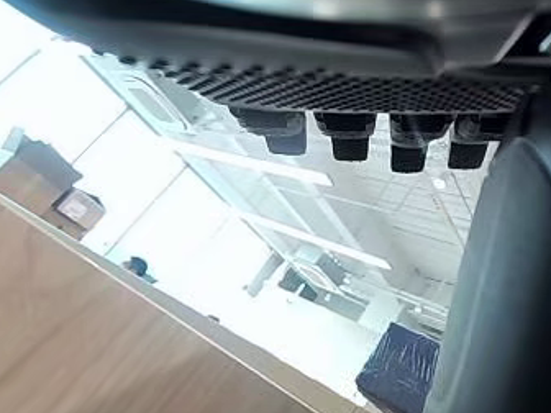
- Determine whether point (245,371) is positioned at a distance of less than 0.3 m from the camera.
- Yes.
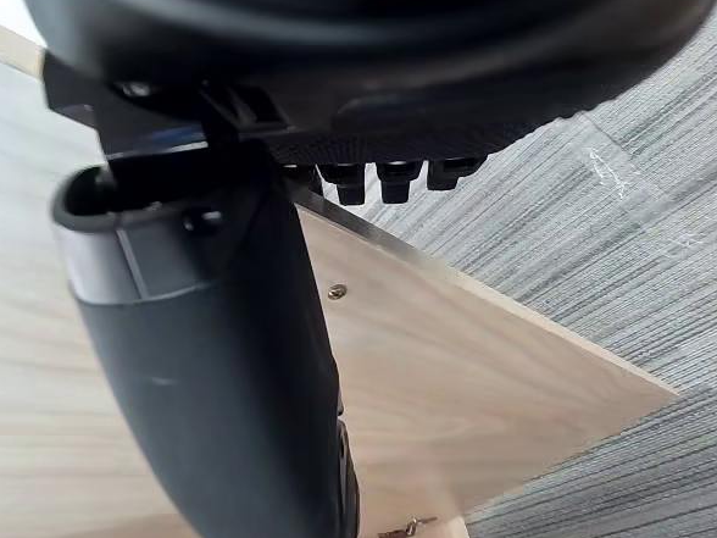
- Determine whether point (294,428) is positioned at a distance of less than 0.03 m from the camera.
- No.
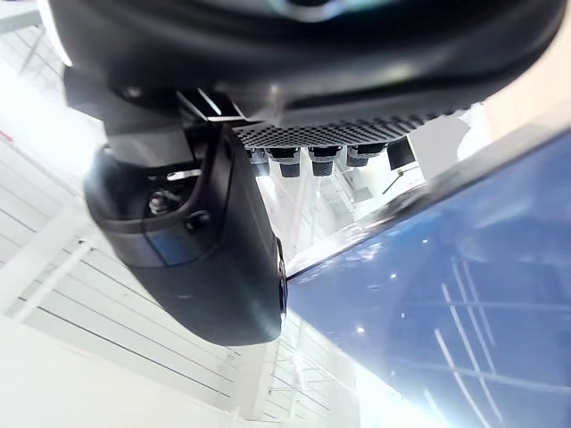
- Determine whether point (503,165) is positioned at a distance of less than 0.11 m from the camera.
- Yes.
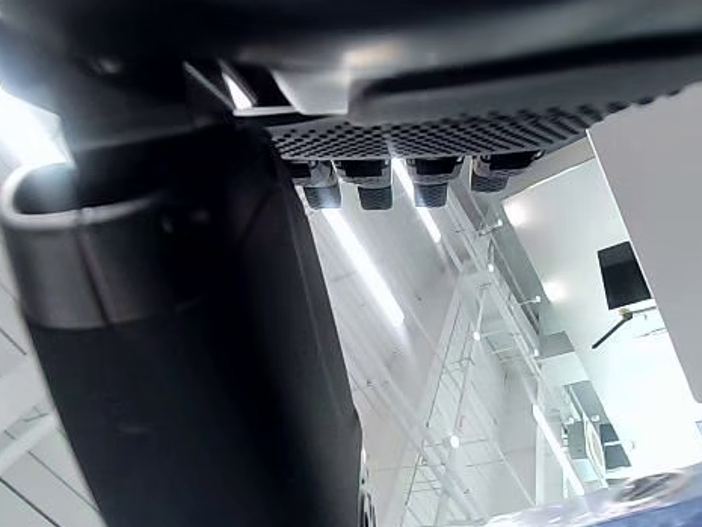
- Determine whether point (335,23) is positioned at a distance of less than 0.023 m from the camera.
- No.
